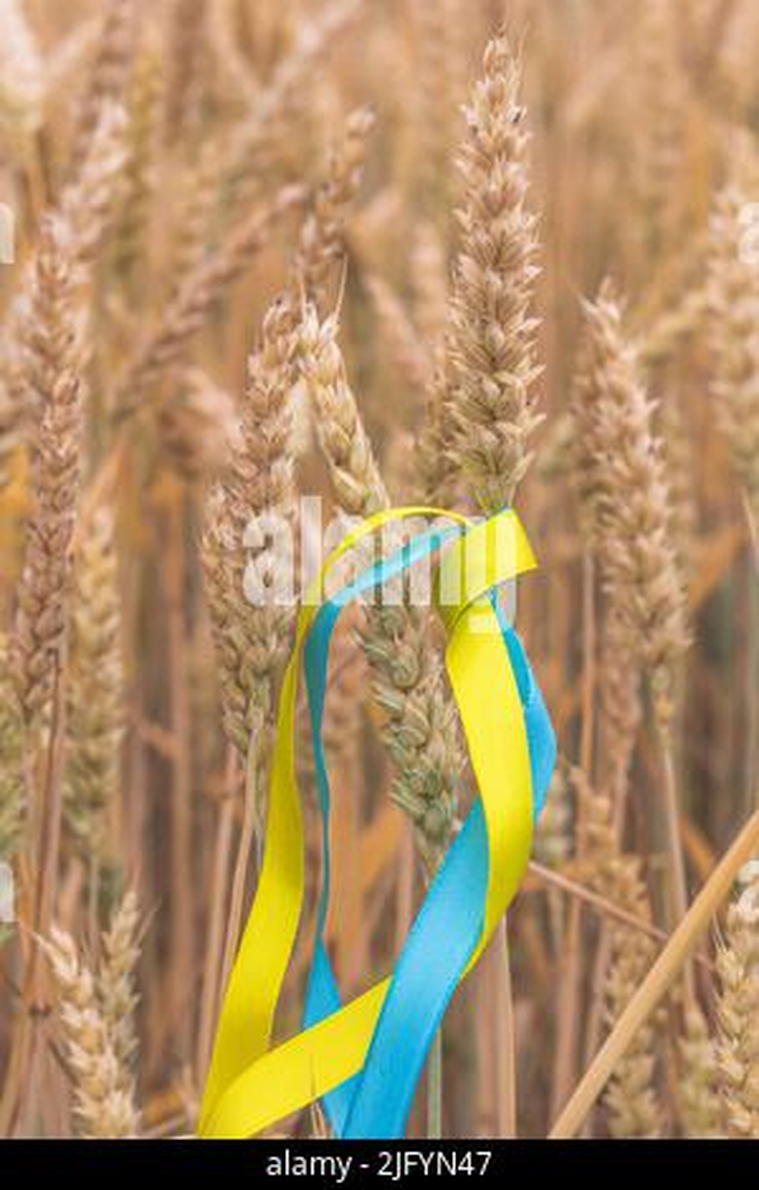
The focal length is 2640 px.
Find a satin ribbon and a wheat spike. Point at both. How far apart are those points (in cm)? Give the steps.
Satin ribbon: pixel (459, 895), depth: about 45.5 cm
Wheat spike: pixel (388, 624), depth: about 46.9 cm
Offset across the image: about 4.8 cm
Depth offset = 46.9 - 45.5 = 1.4 cm
Distance = sqrt(offset across the image^2 + depth offset^2) = sqrt(4.8^2 + 1.4^2) = 5.0 cm
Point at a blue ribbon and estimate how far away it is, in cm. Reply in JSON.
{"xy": [441, 902], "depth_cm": 45.3}
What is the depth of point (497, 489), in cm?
48.0
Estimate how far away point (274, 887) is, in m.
0.473
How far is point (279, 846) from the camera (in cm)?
47.5
